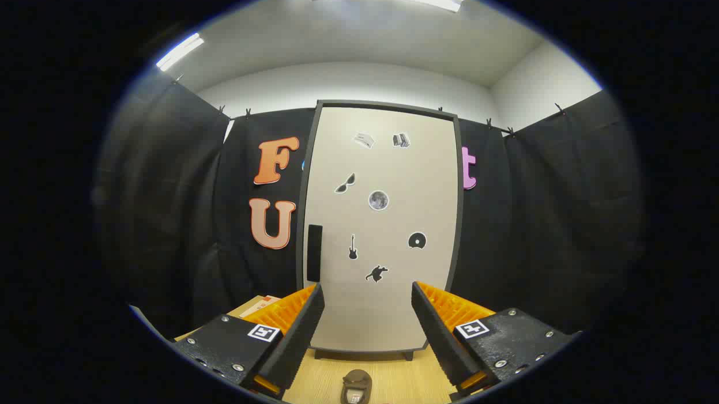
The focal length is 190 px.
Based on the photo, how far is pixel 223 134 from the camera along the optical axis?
96.6 centimetres

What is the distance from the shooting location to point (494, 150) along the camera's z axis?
3.240 feet

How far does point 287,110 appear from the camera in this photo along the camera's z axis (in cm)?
101.7

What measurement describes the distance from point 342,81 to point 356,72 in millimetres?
172

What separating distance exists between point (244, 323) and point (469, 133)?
1.411 metres

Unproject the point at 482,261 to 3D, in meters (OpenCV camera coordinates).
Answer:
(0.763, 0.422, 0.935)

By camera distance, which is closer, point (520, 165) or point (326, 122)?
point (326, 122)

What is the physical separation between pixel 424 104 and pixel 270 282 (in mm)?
1655

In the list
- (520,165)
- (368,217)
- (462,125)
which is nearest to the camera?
(368,217)

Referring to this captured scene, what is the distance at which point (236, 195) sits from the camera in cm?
94.4

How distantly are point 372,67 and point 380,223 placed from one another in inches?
59.28

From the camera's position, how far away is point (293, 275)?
35.52 inches

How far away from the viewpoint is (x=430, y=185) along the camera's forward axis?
18.09 inches

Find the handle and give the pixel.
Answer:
(314, 252)

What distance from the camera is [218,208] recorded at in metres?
0.914

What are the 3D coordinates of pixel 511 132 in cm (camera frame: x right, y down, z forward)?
(104.8, -57.4, 91.0)

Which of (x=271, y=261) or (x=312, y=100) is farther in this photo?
(x=312, y=100)

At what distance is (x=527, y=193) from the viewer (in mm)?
740
